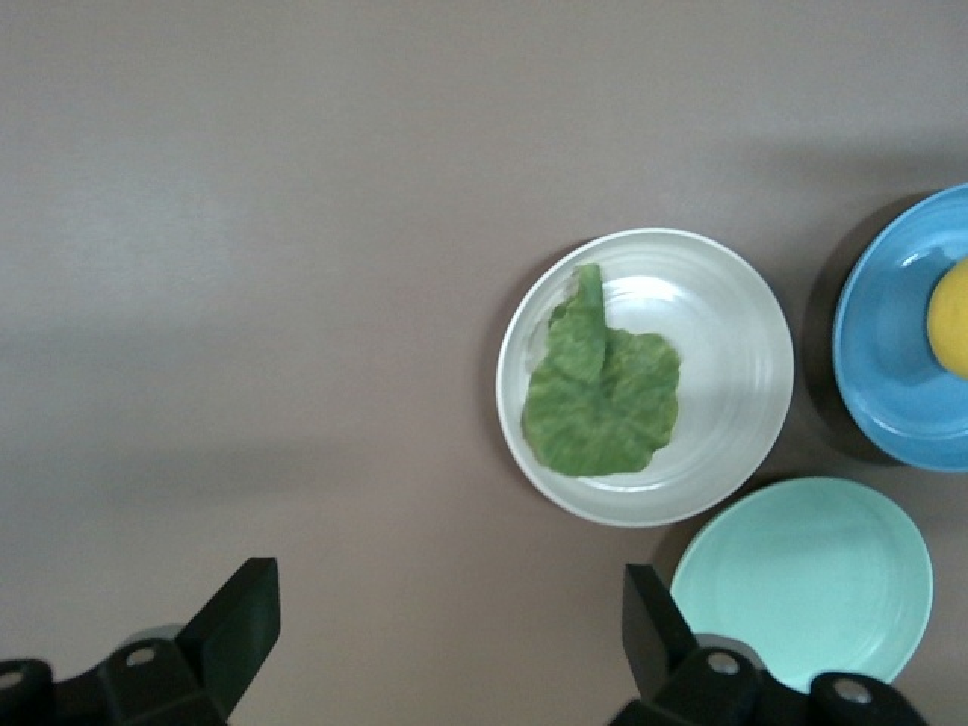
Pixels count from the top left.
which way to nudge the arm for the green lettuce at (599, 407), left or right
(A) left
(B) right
B
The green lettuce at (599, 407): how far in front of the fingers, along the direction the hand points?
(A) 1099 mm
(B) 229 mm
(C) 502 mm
B
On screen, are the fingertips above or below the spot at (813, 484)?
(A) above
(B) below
B
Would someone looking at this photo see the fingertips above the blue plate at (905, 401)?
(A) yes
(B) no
B
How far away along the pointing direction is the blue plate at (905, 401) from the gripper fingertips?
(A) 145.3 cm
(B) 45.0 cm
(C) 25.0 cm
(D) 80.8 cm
C
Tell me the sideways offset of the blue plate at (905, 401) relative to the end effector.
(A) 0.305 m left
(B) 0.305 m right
B
